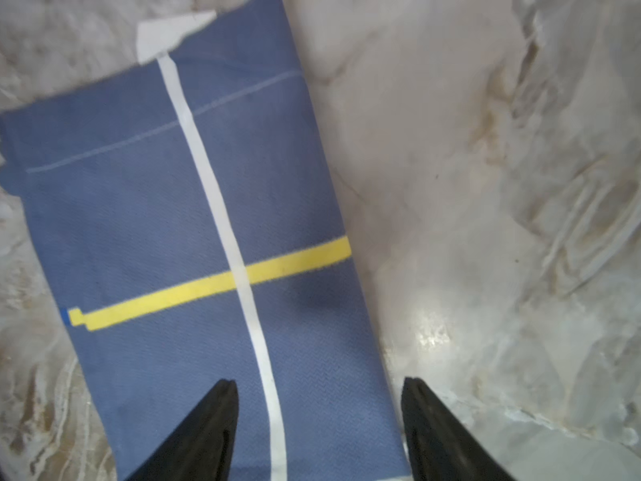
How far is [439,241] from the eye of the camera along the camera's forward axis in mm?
127

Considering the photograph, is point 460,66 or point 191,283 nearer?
point 460,66

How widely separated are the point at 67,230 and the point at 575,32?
9.78 inches

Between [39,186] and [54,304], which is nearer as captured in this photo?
[39,186]

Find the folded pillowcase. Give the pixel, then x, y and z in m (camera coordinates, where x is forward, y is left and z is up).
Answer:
(150, 209), at (0.134, 0.085, 0.015)

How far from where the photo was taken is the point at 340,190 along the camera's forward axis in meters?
0.131

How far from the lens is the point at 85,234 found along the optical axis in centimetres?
13.9

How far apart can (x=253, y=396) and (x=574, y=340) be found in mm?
157

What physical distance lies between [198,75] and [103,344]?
13.8 centimetres

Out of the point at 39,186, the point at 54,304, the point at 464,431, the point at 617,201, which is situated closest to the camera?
the point at 464,431

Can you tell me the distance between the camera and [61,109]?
0.131 meters

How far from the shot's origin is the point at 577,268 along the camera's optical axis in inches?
4.69

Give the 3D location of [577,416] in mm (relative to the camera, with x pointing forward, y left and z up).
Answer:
(127, -121, -77)

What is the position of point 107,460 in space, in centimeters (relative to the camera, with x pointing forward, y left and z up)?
(17.4, 13.7, -13.2)

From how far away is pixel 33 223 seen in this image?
14.7cm

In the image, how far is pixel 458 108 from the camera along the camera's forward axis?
0.388 ft

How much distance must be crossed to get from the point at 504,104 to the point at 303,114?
8.7 centimetres

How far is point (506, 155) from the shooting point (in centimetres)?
11.8
